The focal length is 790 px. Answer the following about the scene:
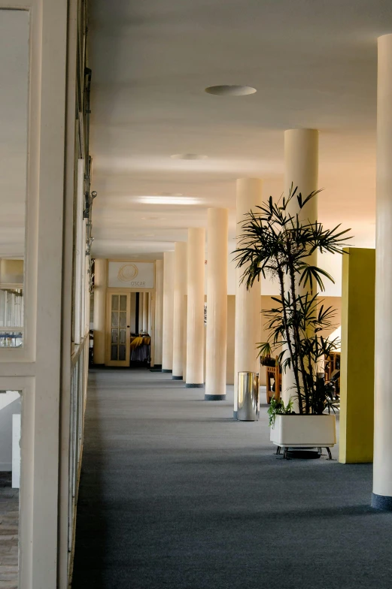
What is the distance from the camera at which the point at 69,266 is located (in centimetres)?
255

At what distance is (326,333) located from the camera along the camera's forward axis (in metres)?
21.2

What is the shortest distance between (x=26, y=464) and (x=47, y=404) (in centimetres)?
20

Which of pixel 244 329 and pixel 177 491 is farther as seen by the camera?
pixel 244 329

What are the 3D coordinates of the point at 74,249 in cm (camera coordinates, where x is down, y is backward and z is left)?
(-16, -290, 44)

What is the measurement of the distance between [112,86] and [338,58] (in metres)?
1.99

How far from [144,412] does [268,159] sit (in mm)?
4128

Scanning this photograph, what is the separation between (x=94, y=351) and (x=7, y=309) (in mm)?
22302

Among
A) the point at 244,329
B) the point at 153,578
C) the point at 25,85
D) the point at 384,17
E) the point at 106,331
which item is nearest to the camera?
the point at 25,85

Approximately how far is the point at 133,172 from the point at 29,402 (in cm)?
878

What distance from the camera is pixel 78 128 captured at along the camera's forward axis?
12.6 feet

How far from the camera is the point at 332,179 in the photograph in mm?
11562

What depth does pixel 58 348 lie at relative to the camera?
251 cm

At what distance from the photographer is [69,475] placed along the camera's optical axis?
2975 mm

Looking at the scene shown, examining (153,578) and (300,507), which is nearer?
(153,578)

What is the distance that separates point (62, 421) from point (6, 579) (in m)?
0.59

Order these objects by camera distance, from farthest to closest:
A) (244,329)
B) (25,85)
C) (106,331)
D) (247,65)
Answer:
(106,331) → (244,329) → (247,65) → (25,85)

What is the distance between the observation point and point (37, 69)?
8.29ft

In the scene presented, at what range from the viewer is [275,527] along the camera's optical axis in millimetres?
4938

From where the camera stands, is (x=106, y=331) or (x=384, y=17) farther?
(x=106, y=331)

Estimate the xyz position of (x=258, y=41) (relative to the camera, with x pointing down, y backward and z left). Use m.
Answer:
(-1.91, -5.98, -0.47)

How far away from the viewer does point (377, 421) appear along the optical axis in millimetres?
5625

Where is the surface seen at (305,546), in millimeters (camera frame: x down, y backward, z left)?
(1433, -4512, -624)
